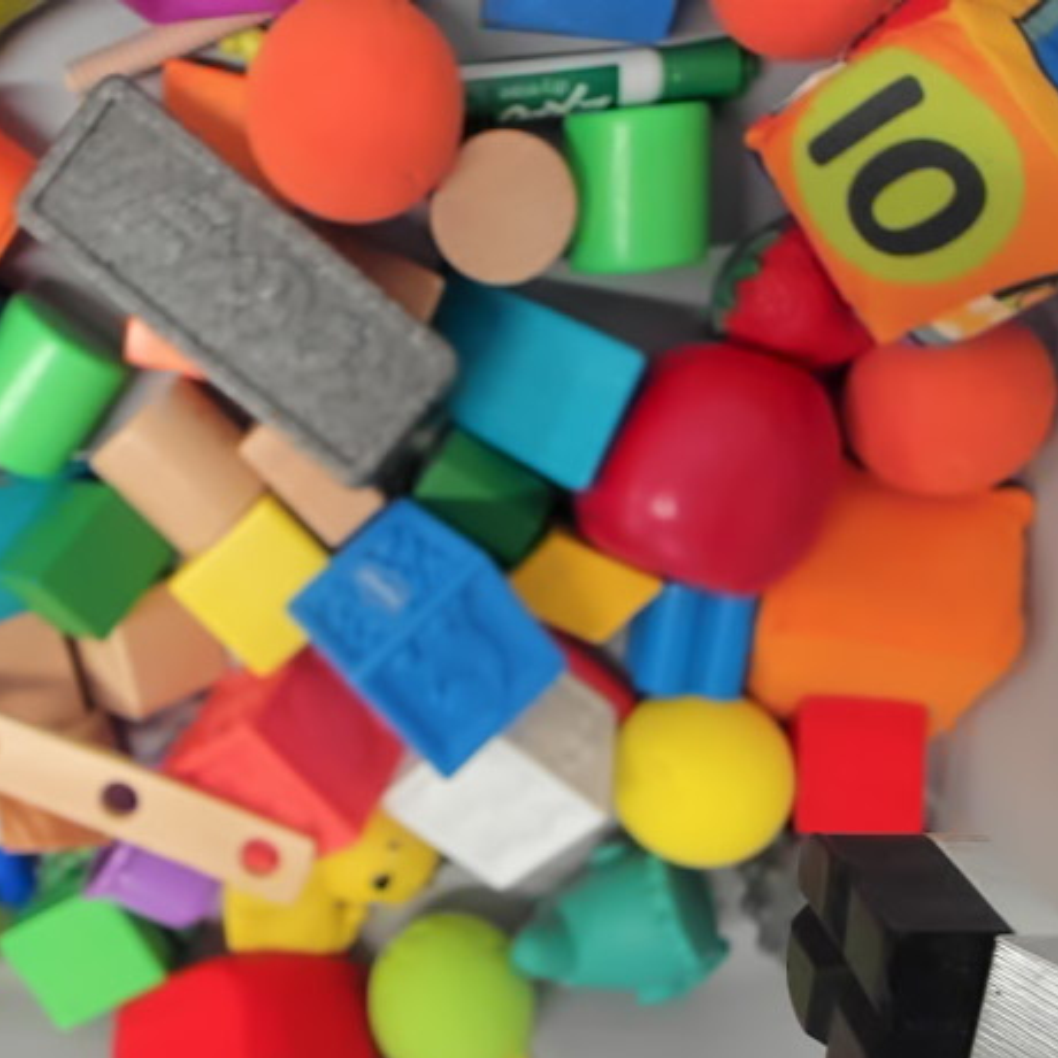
Given a 10 cm finger opening, is the blue embossed cube at (417,619) too wide? Write 1 for yes and 0 for no.
0
Where is the grey block at (155,219) relative to the orange ball at (948,419) in the image, left or right?
Left.
i want the grey block at (155,219) where the yellow ball at (702,769) is. how far left/right, up/down and forward/back in camera terms?
Right 17.3 cm, down 16.9 cm, forward 6.1 cm.
vertically in the picture, does the orange ball at (948,419) go down or up to reach the grey block at (155,219)?
Up.
